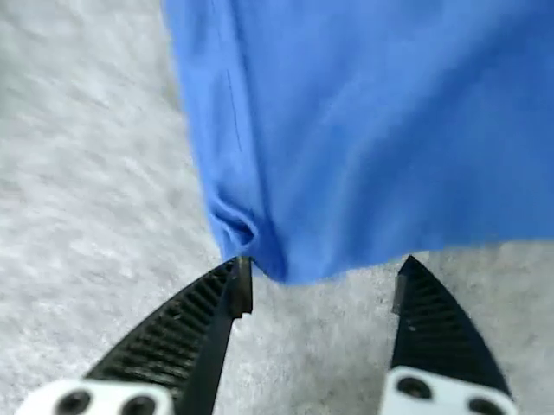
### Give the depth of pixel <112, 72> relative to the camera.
The depth is 16.1 cm.

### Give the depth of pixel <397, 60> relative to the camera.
The depth is 14.7 cm.

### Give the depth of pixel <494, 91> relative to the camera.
The depth is 14.9 cm.

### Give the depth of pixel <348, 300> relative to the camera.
The depth is 17.7 cm.

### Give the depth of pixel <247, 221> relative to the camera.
The depth is 16.1 cm.

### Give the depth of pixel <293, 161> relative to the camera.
The depth is 16.2 cm.

